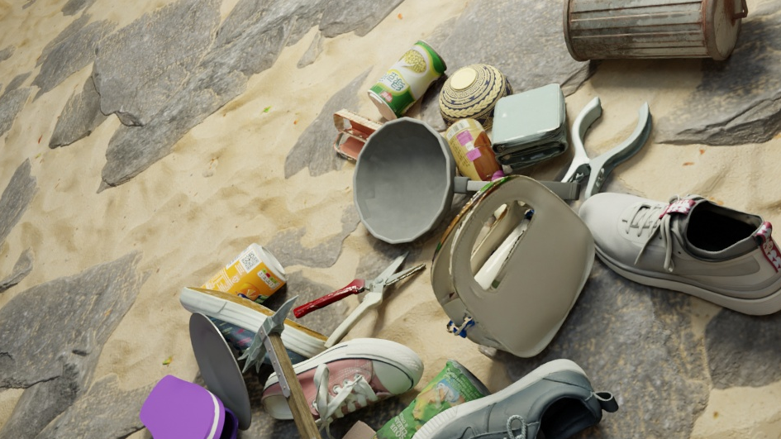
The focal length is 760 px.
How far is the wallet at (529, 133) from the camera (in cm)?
104.8
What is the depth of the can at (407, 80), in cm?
121.6
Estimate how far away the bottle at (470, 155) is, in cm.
105.4
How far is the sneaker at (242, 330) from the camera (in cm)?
107.7
